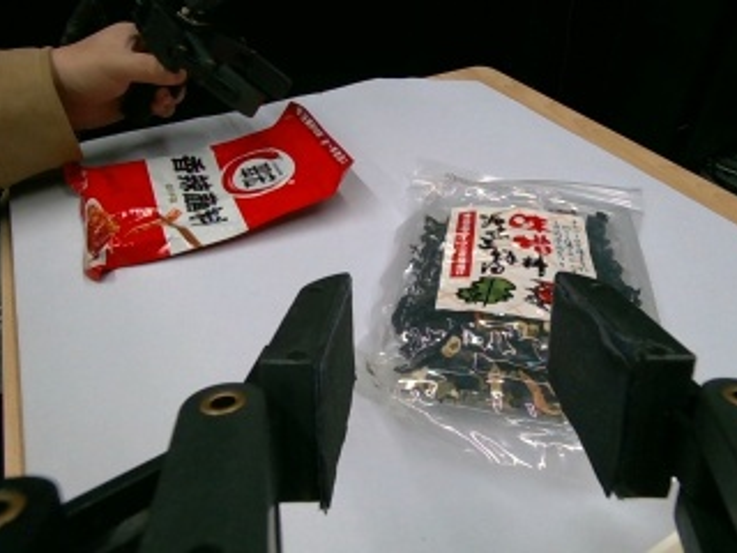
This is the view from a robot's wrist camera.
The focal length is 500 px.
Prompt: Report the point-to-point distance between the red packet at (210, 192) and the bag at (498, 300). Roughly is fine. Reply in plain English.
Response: Between the red packet at (210, 192) and the bag at (498, 300), the distance is 264 mm.

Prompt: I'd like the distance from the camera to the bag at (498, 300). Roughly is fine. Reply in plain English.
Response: The bag at (498, 300) appears at a camera distance of 295 mm.

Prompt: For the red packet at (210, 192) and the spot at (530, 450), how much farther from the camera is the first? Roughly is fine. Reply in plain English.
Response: The additional distance from the camera to the red packet at (210, 192), beyond the spot at (530, 450), is 190 mm.

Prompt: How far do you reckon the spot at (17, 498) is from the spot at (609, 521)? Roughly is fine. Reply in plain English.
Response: The distance from the spot at (17, 498) to the spot at (609, 521) is 244 mm.

